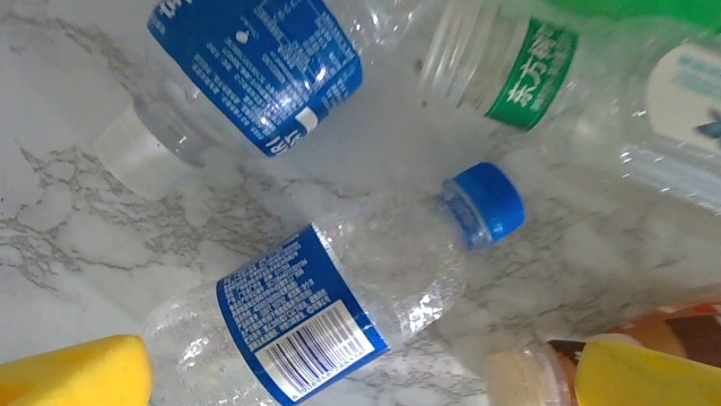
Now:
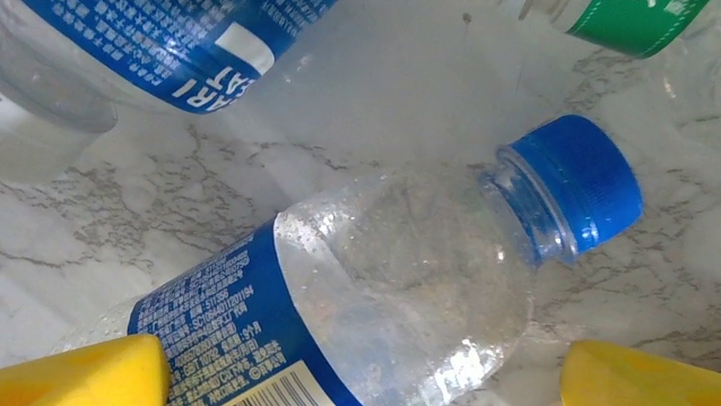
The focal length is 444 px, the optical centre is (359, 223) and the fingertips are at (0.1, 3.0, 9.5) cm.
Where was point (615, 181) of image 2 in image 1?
[509, 198]
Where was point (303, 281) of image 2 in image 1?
[338, 254]
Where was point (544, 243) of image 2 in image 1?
[472, 236]
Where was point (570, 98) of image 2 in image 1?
[487, 154]
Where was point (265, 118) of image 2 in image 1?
[292, 162]
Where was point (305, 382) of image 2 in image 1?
[342, 313]
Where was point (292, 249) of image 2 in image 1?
[329, 237]
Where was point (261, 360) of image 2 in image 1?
[314, 301]
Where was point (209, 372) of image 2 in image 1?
[279, 312]
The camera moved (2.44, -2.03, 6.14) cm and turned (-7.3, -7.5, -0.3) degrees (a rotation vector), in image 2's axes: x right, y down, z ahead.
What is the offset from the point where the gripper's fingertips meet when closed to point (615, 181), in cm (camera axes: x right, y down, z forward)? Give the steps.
Same point in image 1: (509, 198)
Lens distortion: small
Without the rotation = (509, 198) rotated by (7.3, 7.5, 0.3) degrees = (581, 138)
Shift in y = 138 - 181 = -43 px
Pixels from centre = 138 - 223 = -85 px
Depth = (focal length * move down - pixels from centre * move ahead) / shift = (444 * (-2.03) - (-85) * 6.14) / (-43) = (-901.32 - (-521.9)) / (-43) = -379.42 / (-43) = 8.8 cm
Right of the camera = (x - centre x) * depth / focal length = (615 - 359) * 8.8 / 444 = 5.1 cm
Down from the camera = (y - centre y) * depth / focal length = (181 - 223) * 8.8 / 444 = -0.8 cm
Offset = (right, down, depth) - fingertips = (5.1, -0.8, 8.8) - (0.1, 3.0, 9.5) = (5.0, -3.8, -0.7) cm
Would the fingertips close on that exact spot? no
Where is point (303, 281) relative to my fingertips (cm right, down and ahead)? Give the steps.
Same point in image 1: (338, 254)
Lens distortion: small
Without the rotation = (338, 254) rotated by (7.3, 7.5, 0.3) degrees = (396, 197)
Shift in x = 396 - 303 = 93 px
Pixels from centre = 396 - 359 = 37 px
Depth = (focal length * move right - pixels from centre * move ahead) / shift = (444 * 2.44 - 37 * 6.14) / 93 = (1083.36 - 227.18) / 93 = 856.18 / 93 = 9.2 cm
Right of the camera = (x - centre x) * depth / focal length = (303 - 359) * 9.2 / 444 = -1.2 cm
Down from the camera = (y - centre y) * depth / focal length = (281 - 223) * 9.2 / 444 = 1.2 cm
Offset = (right, down, depth) - fingertips = (-1.2, 1.2, 9.2) - (0.1, 3.0, 9.5) = (-1.3, -1.8, -0.3) cm
Would the fingertips close on that exact spot? maybe
